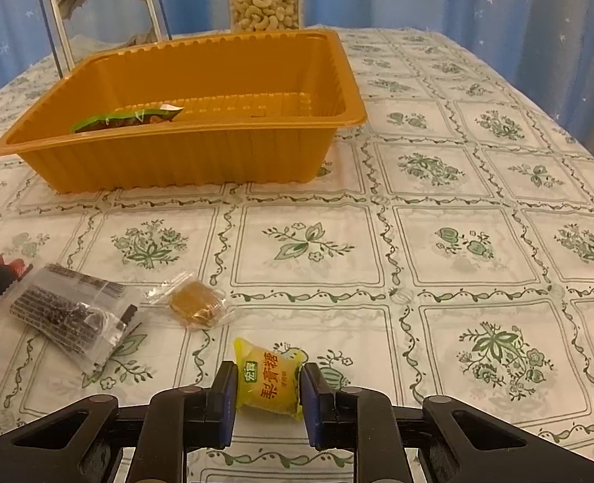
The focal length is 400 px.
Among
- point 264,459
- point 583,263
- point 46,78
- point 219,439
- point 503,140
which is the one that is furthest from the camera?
point 46,78

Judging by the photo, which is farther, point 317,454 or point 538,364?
point 538,364

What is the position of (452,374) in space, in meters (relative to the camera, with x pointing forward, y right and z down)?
(0.173, 0.074, 0.061)

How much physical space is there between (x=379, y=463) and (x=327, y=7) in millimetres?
850

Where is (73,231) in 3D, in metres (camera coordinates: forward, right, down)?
(0.255, -0.156, -0.009)

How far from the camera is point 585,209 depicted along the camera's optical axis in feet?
0.886

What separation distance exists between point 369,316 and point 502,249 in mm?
107

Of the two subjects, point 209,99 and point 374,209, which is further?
point 209,99

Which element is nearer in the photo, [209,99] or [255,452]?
[255,452]

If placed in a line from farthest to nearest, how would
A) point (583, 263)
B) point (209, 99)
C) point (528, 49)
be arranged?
point (528, 49), point (209, 99), point (583, 263)

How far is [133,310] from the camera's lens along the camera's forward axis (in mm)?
185

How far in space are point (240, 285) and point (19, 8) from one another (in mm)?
918

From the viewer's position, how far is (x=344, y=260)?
0.230m

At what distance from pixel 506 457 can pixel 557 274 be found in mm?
205

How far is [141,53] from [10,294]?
11.58 inches

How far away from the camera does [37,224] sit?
262mm

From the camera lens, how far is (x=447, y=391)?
0.543 ft

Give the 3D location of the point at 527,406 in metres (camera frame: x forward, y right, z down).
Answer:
(0.156, 0.109, 0.074)

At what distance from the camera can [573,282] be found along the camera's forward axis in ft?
0.698

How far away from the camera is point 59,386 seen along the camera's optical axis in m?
0.166

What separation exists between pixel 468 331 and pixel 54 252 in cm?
25.9

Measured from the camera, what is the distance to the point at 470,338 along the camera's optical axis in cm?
18.7

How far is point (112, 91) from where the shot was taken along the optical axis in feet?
1.283
